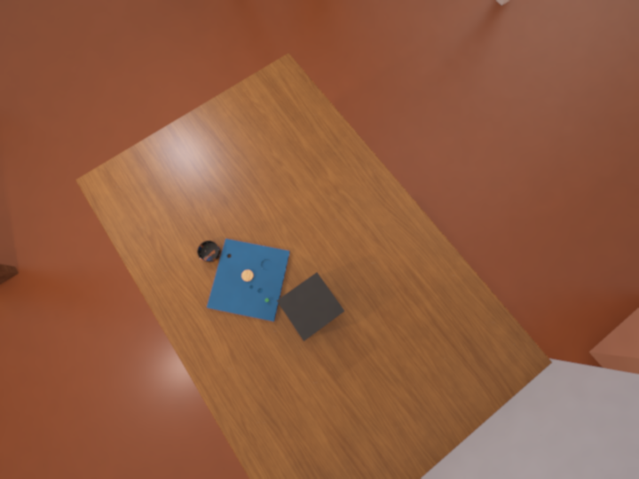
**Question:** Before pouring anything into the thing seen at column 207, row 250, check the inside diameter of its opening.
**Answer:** 5 centimeters

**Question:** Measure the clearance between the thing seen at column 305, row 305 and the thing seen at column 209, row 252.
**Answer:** 21 centimeters

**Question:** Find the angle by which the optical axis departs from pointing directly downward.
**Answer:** 14°

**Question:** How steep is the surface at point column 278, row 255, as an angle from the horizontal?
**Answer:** 0°

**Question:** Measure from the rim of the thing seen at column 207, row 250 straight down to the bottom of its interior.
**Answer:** 2 centimeters

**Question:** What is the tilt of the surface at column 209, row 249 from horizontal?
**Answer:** 1°

